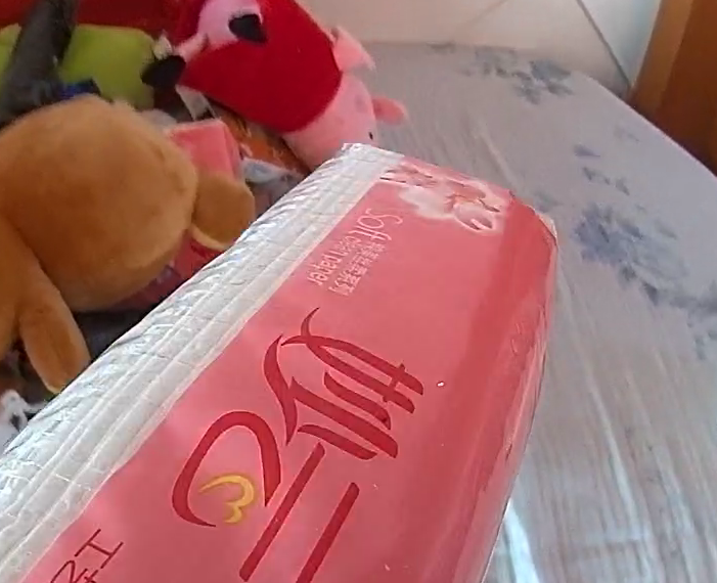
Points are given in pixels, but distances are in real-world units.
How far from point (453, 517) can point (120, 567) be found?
49 millimetres

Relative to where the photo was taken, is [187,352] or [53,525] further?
[187,352]

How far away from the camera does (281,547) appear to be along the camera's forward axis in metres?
0.077

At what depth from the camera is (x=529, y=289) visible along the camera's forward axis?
0.445ft

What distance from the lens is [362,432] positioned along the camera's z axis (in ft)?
0.304

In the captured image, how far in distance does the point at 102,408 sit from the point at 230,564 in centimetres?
3.0

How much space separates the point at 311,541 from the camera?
7.8 centimetres

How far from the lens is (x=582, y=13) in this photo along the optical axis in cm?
75.9

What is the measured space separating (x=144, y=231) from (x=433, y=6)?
23.20 inches

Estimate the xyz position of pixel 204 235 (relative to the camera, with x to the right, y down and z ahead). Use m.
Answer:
(-0.074, -0.028, 0.303)

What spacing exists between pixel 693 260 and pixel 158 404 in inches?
21.59

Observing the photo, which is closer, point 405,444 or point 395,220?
point 405,444

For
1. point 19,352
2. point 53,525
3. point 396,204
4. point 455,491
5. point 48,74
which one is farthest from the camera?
point 48,74

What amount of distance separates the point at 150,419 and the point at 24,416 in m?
0.216

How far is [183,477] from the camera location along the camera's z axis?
0.260ft

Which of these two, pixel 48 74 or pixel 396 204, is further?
pixel 48 74

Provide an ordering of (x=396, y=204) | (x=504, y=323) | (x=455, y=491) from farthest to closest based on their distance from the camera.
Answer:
(x=396, y=204) > (x=504, y=323) > (x=455, y=491)

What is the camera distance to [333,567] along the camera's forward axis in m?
0.077

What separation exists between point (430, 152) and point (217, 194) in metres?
0.308

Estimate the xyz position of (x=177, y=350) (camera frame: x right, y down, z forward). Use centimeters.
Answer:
(-2.8, 0.9, 9.6)

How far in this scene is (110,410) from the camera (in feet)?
0.276

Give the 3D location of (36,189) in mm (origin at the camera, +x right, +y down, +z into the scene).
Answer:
(-137, -50, 252)

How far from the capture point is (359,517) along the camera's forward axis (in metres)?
0.083
